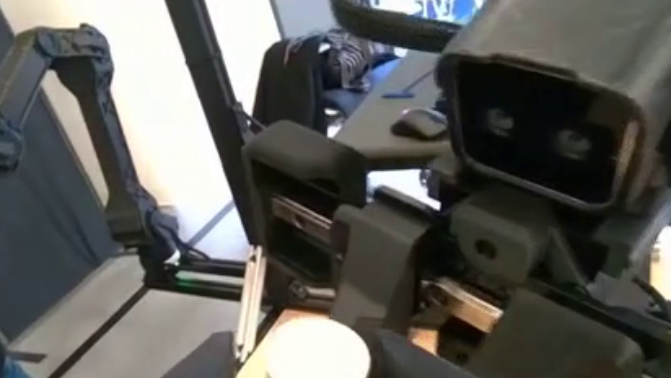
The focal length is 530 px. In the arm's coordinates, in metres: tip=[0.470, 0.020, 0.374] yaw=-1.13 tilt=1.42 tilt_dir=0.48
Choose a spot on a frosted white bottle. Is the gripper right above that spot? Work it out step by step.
Frosted white bottle: pixel (318, 352)
Spot straight below the gripper: (312, 351)
Error right in the picture ~ 0.002 m
Error up in the picture ~ -0.005 m
Picture right, in the arm's axes = (cos(yaw), sin(yaw)) = (cos(-1.13), sin(-1.13)) = (0.427, -0.904)
Picture up, in the arm's axes = (-sin(yaw), cos(yaw)) = (0.904, 0.427)
Move = error right * picture right + error up * picture up = 0.002 * (0.427, -0.904) + (-0.005) * (0.904, 0.427) = (-0.004, -0.004) m
Target = tip + move = (0.470, 0.020) + (-0.004, -0.004) = (0.466, 0.016) m
Length of the move = sqrt((-0.004)**2 + (-0.004)**2) = 0.006 m
Lined up (within 0.02 m)? 0.006 < 0.02, so yes
